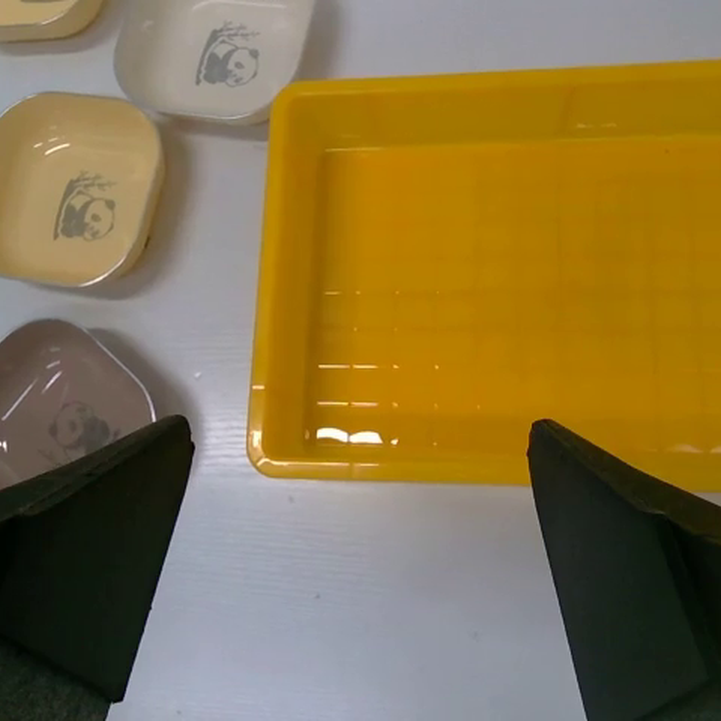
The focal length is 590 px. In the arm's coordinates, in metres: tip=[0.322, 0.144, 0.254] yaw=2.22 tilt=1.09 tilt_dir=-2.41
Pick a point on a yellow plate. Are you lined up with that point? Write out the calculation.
Yellow plate: at (68, 179)
Going straight down, the gripper lands at: (426, 458)
Gap right in the picture ≈ -0.279 m
Gap up in the picture ≈ 0.215 m
Picture right, in the arm's axes = (cos(yaw), sin(yaw)) = (cos(2.22), sin(2.22)) = (-0.605, 0.797)
Picture up, in the arm's axes = (-sin(yaw), cos(yaw)) = (-0.797, -0.605)
Move = gap right · picture right + gap up · picture up = -0.279 · (-0.605, 0.797) + 0.215 · (-0.797, -0.605) = (-0.003, -0.352) m
New position = tip + move = (0.322, 0.144) + (-0.003, -0.352) = (0.319, -0.208) m
Length of the move = √((-0.003)² + (-0.352)²) = 0.352 m
Lined up (within 0.02 m)? 0.352 ≥ 0.02, so no
